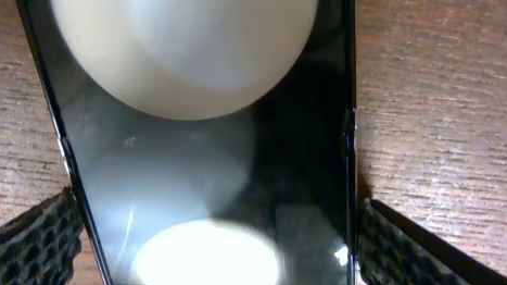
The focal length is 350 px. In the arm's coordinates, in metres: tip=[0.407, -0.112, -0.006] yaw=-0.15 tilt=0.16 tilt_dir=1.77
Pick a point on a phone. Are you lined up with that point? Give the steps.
Phone: pixel (217, 196)
Where the gripper would land: (221, 215)
Error right in the image ≈ -0.001 m
Error up in the image ≈ 0.006 m
Image right, in the arm's axes = (cos(yaw), sin(yaw)) = (cos(-0.15), sin(-0.15)) = (0.989, -0.149)
Image up, in the arm's axes = (-sin(yaw), cos(yaw)) = (0.149, 0.989)
Move = error right × image right + error up × image up = -0.001 × (0.989, -0.149) + 0.006 × (0.149, 0.989) = (0.000, 0.006) m
Target = tip + move = (0.407, -0.112) + (0.000, 0.006) = (0.407, -0.106) m
Distance to move = √(0.000² + 0.006²) = 0.006 m
Lined up (within 0.02 m)? 0.006 < 0.02, so yes
